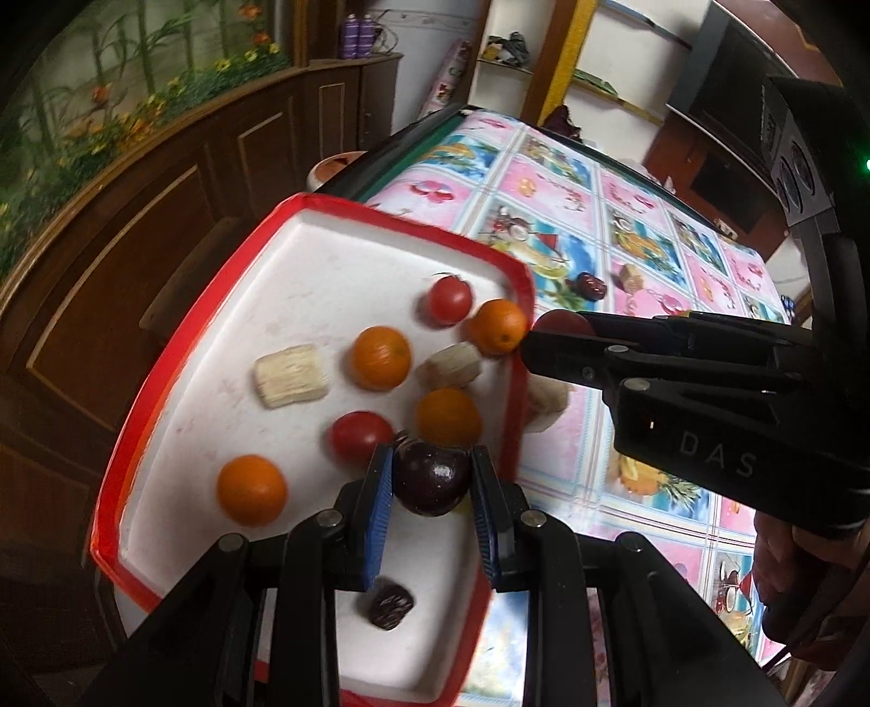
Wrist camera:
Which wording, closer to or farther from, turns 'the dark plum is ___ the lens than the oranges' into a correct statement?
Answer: closer to
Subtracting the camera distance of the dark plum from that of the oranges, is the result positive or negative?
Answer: positive
